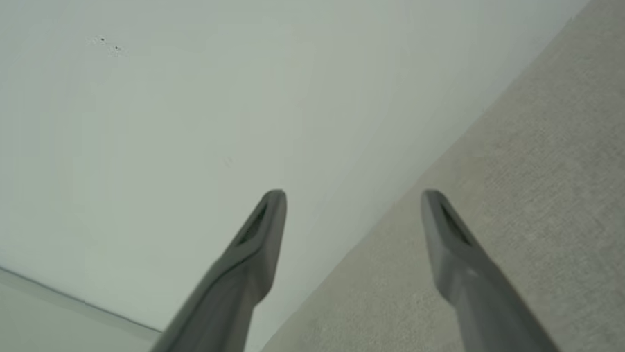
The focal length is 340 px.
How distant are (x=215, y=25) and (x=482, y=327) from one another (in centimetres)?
60.1

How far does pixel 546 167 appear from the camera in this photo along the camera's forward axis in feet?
0.783

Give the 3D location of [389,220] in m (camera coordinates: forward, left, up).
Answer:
(0.457, -0.105, -0.060)

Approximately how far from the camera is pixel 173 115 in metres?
0.663

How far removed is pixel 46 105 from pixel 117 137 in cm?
14.2

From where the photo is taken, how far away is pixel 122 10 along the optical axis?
577 millimetres

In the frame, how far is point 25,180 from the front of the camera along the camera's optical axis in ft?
2.661

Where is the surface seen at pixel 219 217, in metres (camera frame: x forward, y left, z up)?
(0.774, 0.205, -0.091)

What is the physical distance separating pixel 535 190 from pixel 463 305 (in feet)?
0.692

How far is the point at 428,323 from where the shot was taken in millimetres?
267

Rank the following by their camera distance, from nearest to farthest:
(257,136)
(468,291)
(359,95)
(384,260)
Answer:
(468,291)
(384,260)
(359,95)
(257,136)

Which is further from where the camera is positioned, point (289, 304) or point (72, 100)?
point (289, 304)

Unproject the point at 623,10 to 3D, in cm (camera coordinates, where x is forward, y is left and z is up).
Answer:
(25.2, -26.2, 14.1)

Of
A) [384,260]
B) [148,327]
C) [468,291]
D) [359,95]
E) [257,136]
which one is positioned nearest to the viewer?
[468,291]

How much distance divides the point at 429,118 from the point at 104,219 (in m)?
0.768

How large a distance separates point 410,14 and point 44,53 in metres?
0.640

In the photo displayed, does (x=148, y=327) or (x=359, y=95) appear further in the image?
(x=148, y=327)

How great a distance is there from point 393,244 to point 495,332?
351mm

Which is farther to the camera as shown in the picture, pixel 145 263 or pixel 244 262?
pixel 145 263

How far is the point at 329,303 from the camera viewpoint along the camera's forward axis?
48.6 centimetres

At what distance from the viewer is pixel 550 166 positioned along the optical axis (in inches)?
9.24

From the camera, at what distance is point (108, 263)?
0.922 m

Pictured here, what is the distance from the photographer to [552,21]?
46.5 cm
